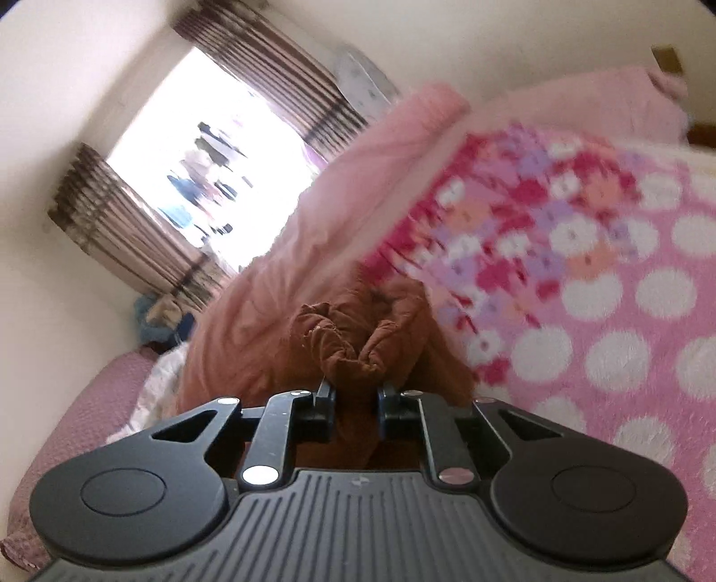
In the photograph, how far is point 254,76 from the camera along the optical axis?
6.656ft

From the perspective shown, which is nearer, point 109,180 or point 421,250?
point 421,250

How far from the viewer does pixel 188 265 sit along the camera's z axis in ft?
7.50

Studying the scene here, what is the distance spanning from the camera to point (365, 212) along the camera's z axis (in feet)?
2.67

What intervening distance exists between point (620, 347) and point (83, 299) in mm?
3146

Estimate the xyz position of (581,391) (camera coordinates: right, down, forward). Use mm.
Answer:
(130, 53, 160)

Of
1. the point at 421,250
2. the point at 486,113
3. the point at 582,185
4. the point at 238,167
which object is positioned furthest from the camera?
the point at 238,167

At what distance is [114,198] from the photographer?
2088 millimetres

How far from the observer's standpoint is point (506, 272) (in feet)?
0.92

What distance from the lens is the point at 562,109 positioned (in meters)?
0.38

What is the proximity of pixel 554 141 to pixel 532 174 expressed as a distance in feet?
0.20

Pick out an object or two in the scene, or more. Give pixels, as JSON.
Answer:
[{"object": "bright window", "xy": [210, 148]}, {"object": "brown garment", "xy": [354, 345]}]

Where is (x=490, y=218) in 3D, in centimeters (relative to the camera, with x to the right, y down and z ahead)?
(14.6, -9.2, 34.8)

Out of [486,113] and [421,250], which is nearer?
[421,250]

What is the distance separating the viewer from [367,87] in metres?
2.00

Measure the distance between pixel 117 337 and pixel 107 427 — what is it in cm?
114.8

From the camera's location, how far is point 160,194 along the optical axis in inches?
102.57

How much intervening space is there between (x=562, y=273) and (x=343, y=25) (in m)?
2.27
